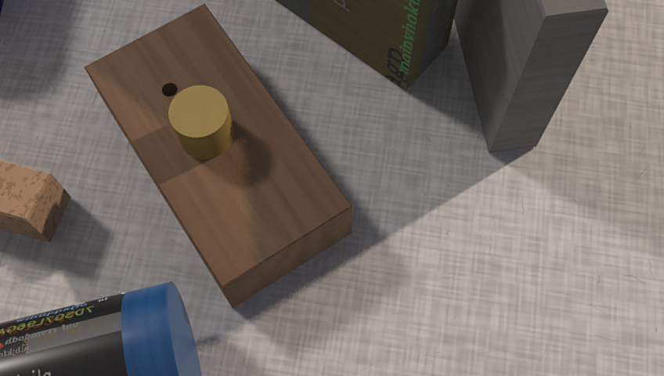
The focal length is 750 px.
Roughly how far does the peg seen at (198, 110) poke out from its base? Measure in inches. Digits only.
0.7
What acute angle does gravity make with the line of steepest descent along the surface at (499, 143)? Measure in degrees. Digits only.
0
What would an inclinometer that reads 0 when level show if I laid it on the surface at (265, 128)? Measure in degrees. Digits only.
0
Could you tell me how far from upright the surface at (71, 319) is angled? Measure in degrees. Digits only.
51
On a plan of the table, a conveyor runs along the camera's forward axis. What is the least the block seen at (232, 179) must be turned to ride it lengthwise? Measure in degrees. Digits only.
32
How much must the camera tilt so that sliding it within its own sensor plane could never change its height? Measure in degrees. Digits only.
23
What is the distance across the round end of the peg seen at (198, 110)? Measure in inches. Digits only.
0.9
